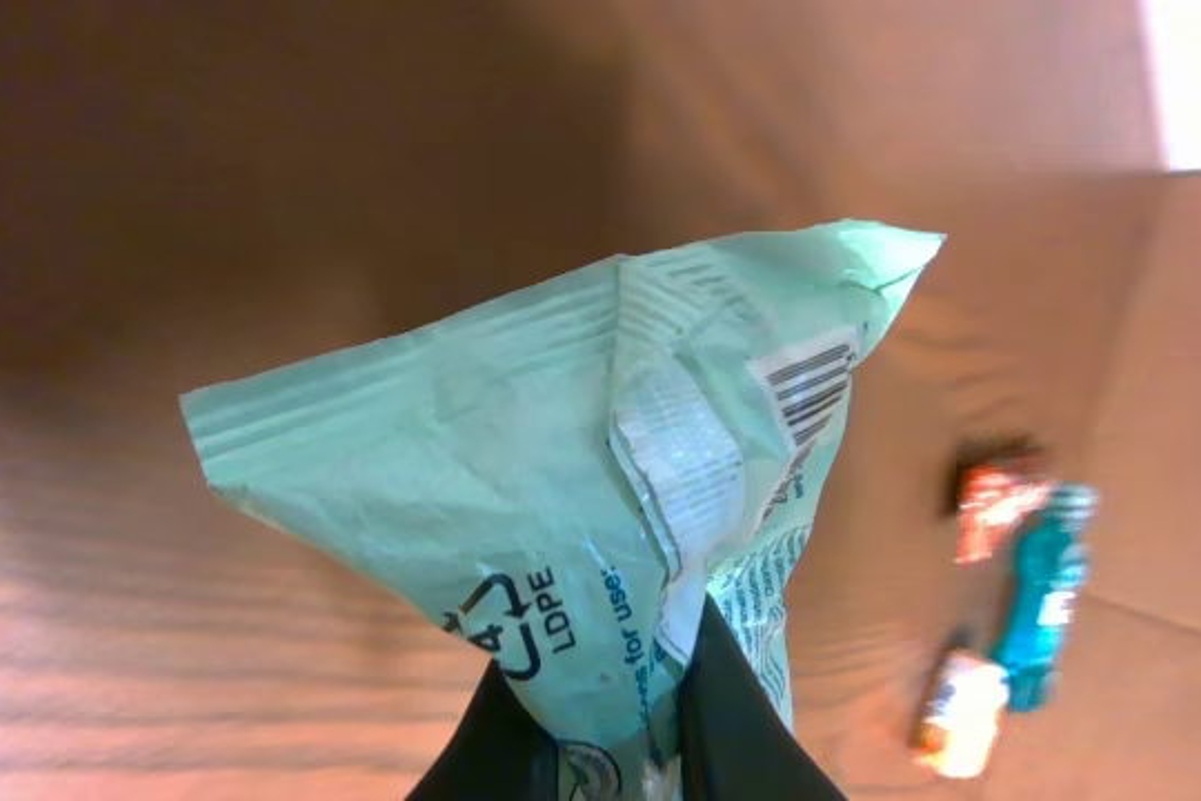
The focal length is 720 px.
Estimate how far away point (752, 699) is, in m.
0.061
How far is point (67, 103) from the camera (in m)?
0.107
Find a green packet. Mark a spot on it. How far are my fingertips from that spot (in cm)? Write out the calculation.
Where the fingertips would meet: pixel (592, 662), depth ≈ 9.5 cm
Green packet: pixel (552, 457), depth ≈ 7.1 cm
Forward = object depth - fingertip depth = 7.1 - 9.5 = -2.4 cm
Right of the fingertips ≈ -0.4 cm
Down from the fingertips ≈ -2.9 cm
Straight-line distance = √(forward² + right² + down²) = √((-2.4)² + (-0.4)² + (-2.9)²) = 3.8 cm
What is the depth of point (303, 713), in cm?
15.5
